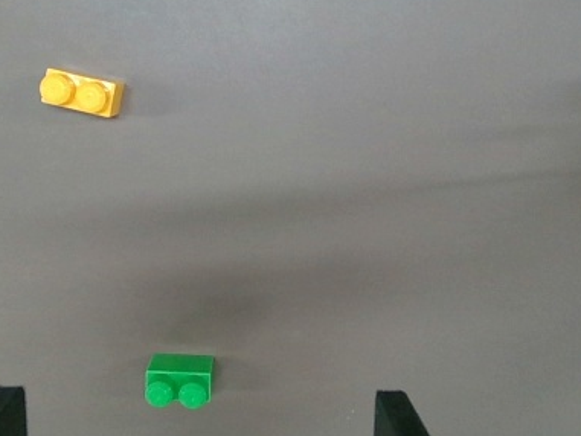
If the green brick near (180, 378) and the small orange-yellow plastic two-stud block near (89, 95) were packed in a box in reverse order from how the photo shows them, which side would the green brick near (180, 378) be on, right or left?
left

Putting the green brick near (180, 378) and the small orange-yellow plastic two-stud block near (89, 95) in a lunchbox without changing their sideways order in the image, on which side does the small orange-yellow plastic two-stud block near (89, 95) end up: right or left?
left

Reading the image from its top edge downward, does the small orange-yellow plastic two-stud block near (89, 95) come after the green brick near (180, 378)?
no

